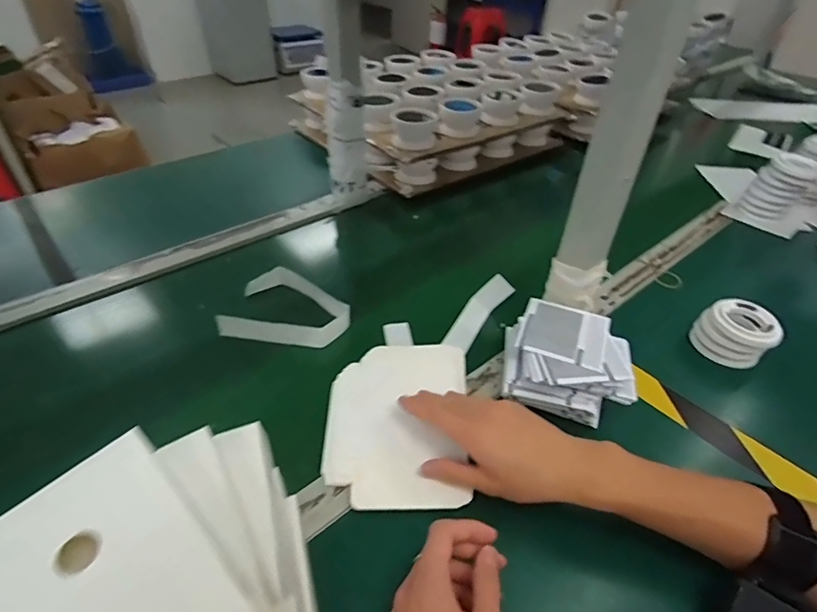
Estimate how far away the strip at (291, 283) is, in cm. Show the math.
Edge pixels: (215, 316), (343, 333)
True span ~ 16.1 cm
Apparent span = sqrt((343 - 215)**2 + (333 - 316)**2) = 129 px
Focal length ~ 480 px
Distance from the camera = focal length * true span / apparent span = 480 * 16.1 / 129 = 59.9 cm
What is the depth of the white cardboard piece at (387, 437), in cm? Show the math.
Edge pixels: (396, 346), (396, 510)
True span ~ 16.6 cm
Apparent span = 510 - 346 = 164 px
Distance from the camera = focal length * true span / apparent span = 480 * 16.6 / 164 = 48.6 cm
